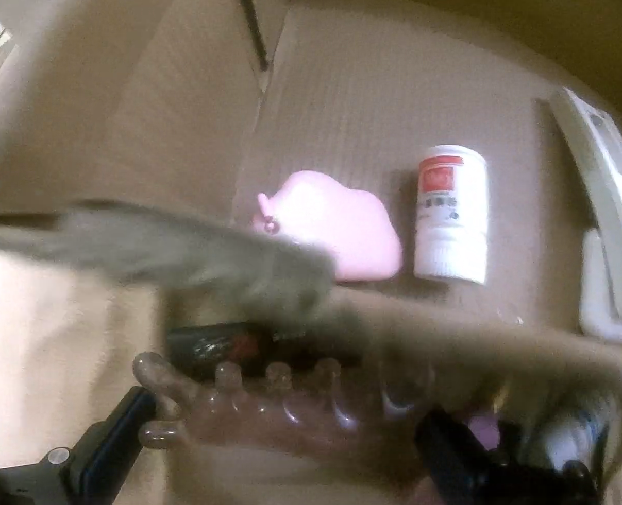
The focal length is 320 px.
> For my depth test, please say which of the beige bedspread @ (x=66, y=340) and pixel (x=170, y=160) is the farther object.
The beige bedspread @ (x=66, y=340).
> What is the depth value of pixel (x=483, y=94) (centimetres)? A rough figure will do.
13 cm.
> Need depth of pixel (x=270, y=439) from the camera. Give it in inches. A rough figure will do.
3 in.
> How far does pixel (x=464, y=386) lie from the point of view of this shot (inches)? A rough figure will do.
4 in.
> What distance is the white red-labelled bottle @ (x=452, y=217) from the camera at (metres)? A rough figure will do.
0.09 m.
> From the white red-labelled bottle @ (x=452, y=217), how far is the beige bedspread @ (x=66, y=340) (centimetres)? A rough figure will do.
15 cm.
